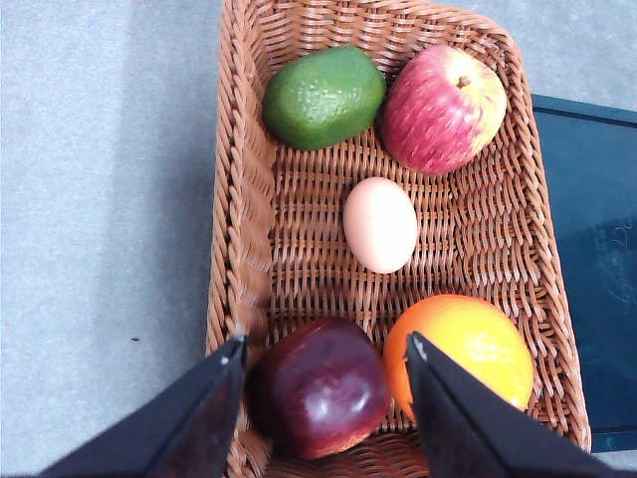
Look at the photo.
To push the orange at (460, 349) off the farther of the photo's left and right edges, which side of it do I poke, right or left?
Answer: Right.
If a sideways scanning beam hits the dark red apple at (318, 389) after the orange at (460, 349), is it travelling toward the right or left?
Answer: Left.
To touch the dark red apple at (318, 389) and then the red-yellow apple at (443, 111), should the gripper travel to the right or left?
Answer: Right.
The red-yellow apple at (443, 111) would end up on which side, left or right, if the picture were turned through 180°?
Answer: Left.
